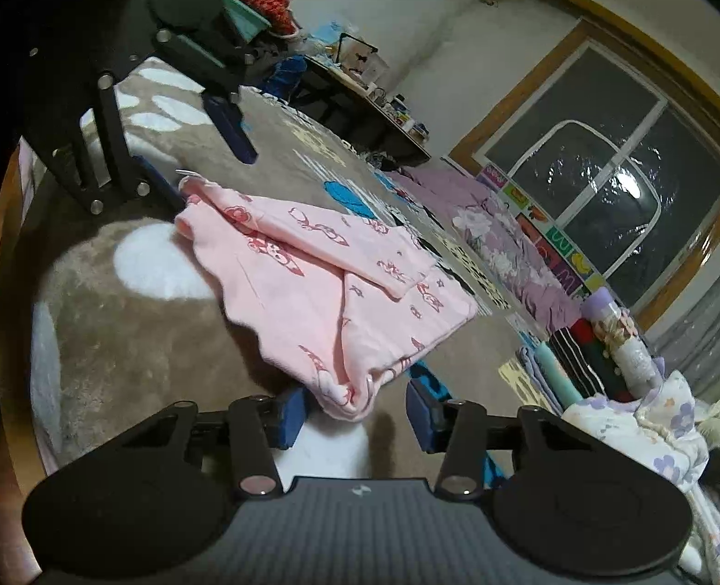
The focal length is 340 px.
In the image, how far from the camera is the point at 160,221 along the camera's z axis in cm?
16.0

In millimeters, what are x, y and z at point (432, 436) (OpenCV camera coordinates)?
(21, 42, 93)

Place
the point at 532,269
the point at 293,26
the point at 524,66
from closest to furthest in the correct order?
the point at 293,26 < the point at 532,269 < the point at 524,66

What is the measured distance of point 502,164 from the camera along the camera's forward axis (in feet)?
5.811

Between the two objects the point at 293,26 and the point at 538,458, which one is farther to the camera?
the point at 293,26

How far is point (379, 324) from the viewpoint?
0.704 feet

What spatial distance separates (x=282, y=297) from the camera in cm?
16.2

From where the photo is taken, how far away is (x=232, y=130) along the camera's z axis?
187 millimetres

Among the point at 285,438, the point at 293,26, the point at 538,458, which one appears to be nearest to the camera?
the point at 538,458

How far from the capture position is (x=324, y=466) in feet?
0.410

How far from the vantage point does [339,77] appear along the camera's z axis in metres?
1.205

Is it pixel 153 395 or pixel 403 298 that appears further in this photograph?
pixel 403 298

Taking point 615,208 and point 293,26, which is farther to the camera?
point 615,208

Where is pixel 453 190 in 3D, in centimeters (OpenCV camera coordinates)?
(46.6, -51.2, 162.6)

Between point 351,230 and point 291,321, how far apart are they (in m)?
0.180

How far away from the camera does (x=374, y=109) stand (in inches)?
58.91

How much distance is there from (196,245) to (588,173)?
2.007 meters

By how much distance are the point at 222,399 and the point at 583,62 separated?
2.538 metres

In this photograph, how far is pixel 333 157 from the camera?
633 millimetres

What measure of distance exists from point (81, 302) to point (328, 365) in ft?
0.355

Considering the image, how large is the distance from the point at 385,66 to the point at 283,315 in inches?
92.83

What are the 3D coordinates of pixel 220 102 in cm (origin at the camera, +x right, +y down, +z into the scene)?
(-8.2, -11.3, 16.9)

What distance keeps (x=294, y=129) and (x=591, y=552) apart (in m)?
0.673
